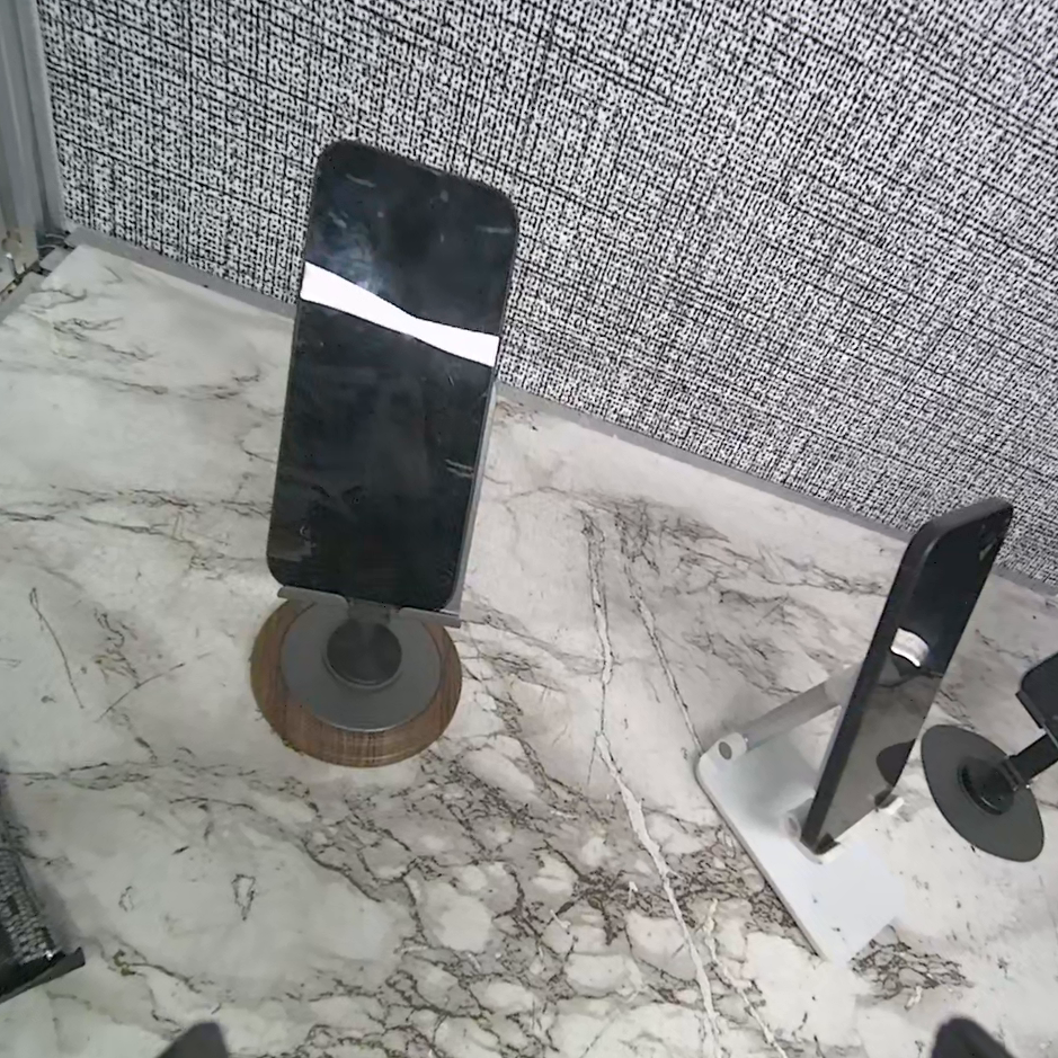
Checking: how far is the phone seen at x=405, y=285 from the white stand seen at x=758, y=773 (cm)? Approx. 27.1 cm.
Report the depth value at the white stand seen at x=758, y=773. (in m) Approx. 0.393 m.
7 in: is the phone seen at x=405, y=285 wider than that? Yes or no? No.
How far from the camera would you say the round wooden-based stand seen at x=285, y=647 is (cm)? Approx. 33.4 cm.
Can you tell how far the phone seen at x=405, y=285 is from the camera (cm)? Approx. 26.9 cm.
